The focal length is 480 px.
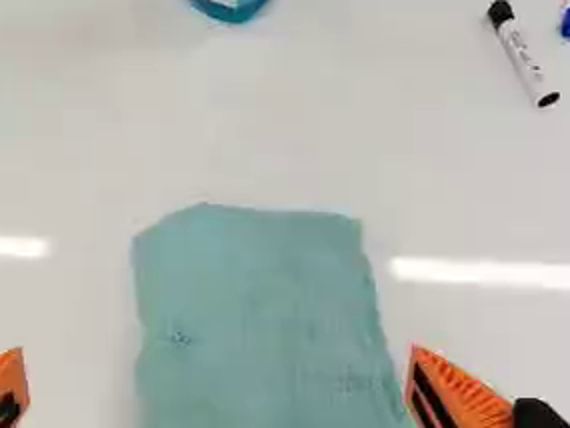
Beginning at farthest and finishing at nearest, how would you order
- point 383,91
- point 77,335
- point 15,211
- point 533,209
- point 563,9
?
point 563,9 > point 383,91 > point 533,209 > point 15,211 > point 77,335

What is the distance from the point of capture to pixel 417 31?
0.49 m

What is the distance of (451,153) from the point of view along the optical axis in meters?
0.42

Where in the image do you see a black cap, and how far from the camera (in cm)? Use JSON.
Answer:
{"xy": [503, 15], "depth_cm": 49.3}

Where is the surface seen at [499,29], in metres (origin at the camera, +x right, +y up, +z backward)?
(0.195, 0.170, -0.493)

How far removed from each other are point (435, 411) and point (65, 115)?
1.241 feet

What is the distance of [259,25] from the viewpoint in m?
0.48

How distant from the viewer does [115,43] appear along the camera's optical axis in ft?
1.49

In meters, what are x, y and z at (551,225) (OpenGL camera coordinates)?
(0.198, -0.010, -0.395)

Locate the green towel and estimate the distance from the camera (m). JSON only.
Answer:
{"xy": [265, 397], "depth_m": 0.276}

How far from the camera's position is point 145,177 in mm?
382

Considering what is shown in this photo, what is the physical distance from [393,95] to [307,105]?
3.01 inches

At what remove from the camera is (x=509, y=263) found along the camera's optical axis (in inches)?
14.74

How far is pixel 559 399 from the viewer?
327 mm

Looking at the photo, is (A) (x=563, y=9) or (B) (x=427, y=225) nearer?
(B) (x=427, y=225)

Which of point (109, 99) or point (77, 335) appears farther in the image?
point (109, 99)

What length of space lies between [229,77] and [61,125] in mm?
157

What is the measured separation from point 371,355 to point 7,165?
0.32 metres

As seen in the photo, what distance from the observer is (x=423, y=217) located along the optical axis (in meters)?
0.39
